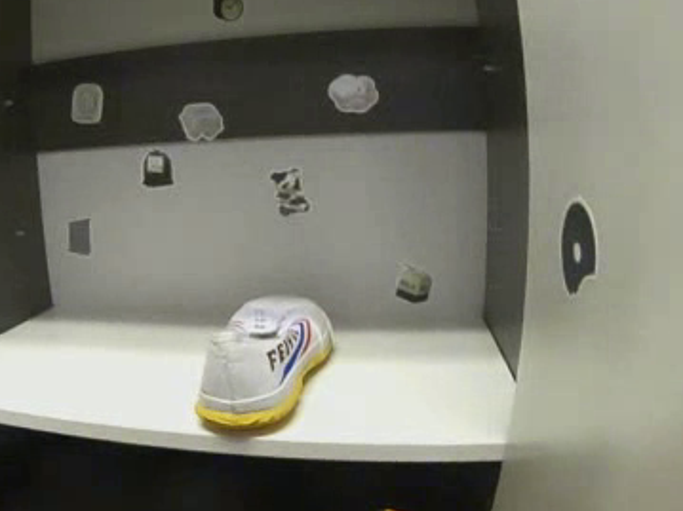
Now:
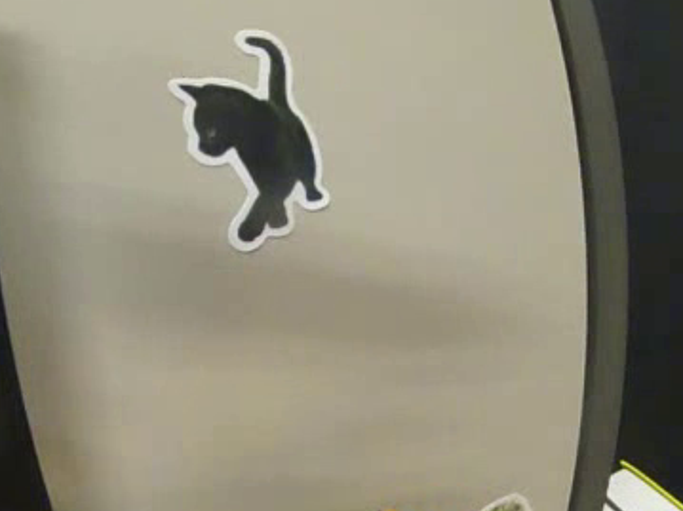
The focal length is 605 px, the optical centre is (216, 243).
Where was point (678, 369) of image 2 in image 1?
out of view
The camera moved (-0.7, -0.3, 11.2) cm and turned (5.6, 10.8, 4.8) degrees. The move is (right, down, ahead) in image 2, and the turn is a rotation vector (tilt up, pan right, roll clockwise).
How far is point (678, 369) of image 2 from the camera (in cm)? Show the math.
In image 1: out of view, so can't triangulate
Estimated depth ≈ 61.2 cm
